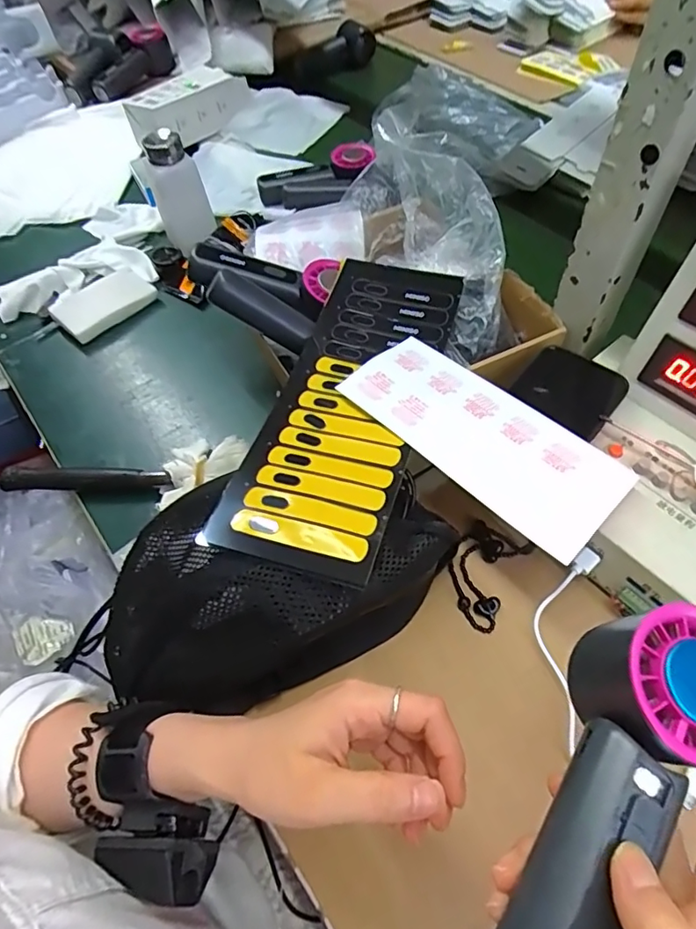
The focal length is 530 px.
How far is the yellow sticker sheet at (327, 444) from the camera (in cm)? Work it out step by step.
Opposite edges: (348, 259), (348, 585)
Actual size ~ 25.3 cm
Apparent size = 585 - 259 = 326 px
Depth = focal length * actual size / apparent size = 530 * 25.3 / 326 = 41.1 cm
